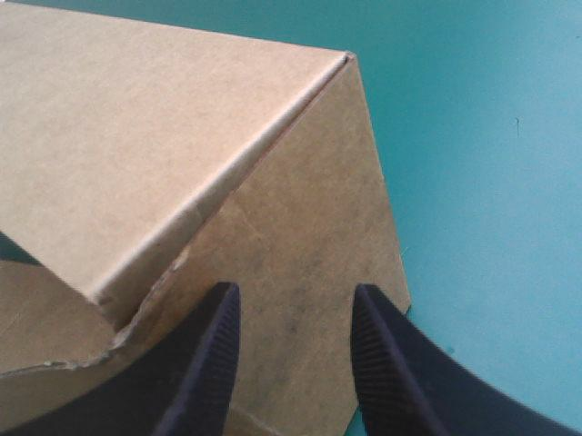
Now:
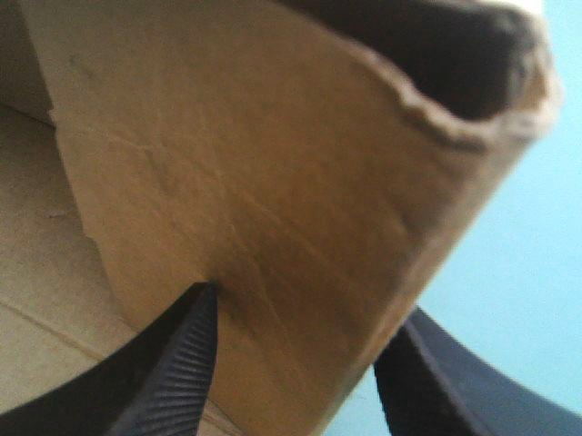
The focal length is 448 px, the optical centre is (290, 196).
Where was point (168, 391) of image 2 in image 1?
on the gripper
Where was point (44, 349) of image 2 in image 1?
hidden
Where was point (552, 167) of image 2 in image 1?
out of view
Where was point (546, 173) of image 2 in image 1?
out of view
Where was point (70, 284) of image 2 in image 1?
hidden
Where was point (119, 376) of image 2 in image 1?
on the gripper
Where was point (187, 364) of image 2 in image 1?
on the gripper
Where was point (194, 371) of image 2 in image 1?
on the gripper
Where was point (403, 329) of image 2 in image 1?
on the gripper
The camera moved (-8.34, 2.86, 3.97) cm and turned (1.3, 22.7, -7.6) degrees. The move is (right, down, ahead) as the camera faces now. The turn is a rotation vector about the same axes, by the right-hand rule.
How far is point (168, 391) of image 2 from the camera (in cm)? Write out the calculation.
Match in image 1: it moves with the camera, so can't triangulate
Depth: about 8.0 cm
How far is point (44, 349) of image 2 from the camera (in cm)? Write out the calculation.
Match in image 1: hidden, so can't triangulate
Depth: about 20.3 cm
